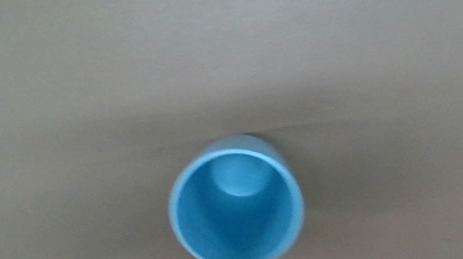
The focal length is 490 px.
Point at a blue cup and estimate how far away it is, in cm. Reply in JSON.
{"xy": [236, 203], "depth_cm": 39.0}
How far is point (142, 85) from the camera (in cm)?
37.2
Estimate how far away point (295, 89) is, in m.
0.38
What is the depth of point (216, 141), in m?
0.38
